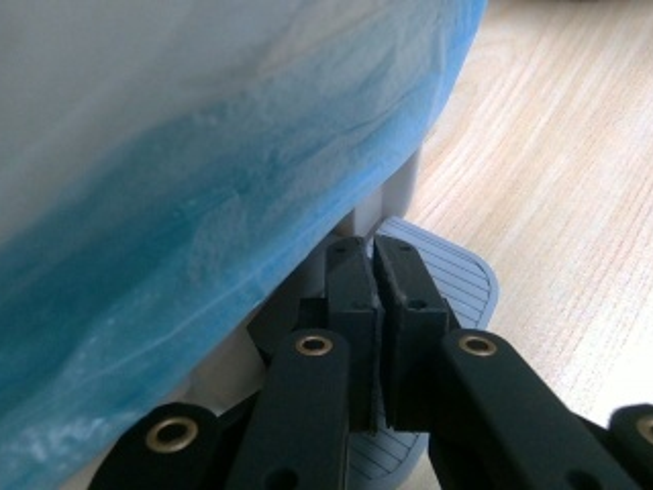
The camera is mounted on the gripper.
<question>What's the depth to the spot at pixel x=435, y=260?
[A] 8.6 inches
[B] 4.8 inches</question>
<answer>B</answer>
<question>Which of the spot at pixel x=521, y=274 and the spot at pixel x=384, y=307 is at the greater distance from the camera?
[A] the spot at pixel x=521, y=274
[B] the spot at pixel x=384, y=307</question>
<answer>A</answer>
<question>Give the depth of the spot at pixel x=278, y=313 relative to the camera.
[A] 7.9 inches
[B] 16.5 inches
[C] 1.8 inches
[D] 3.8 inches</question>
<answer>D</answer>
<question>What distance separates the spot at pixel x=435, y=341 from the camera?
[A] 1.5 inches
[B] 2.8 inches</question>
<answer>B</answer>
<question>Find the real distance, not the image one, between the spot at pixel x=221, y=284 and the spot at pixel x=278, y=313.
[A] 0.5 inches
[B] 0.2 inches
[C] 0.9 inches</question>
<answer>C</answer>
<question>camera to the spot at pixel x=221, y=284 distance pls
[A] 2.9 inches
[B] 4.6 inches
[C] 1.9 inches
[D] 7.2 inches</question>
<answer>A</answer>
